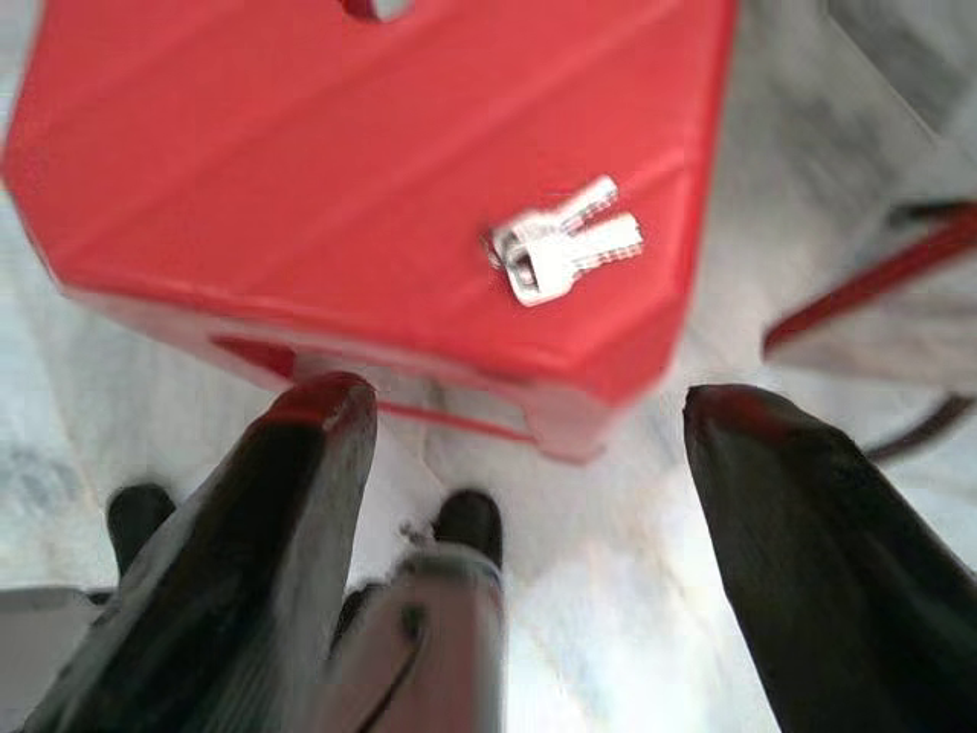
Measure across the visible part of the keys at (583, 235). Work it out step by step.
True size ≈ 5.3 cm
Opposite edges: (508, 273), (628, 213)
Apparent size = √((628 − 508)² + (273 − 213)²) = 134 px
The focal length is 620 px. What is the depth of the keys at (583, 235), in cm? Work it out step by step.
Depth = focal length × true size / apparent size = 620 × 5.3 / 134 = 24.5 cm
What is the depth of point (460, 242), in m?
0.240
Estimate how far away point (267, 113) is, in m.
0.247
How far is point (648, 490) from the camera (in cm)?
65.4
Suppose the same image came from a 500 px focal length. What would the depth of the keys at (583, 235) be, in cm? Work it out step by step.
Depth = focal length × true size / apparent size = 500 × 5.3 / 134 = 19.8 cm
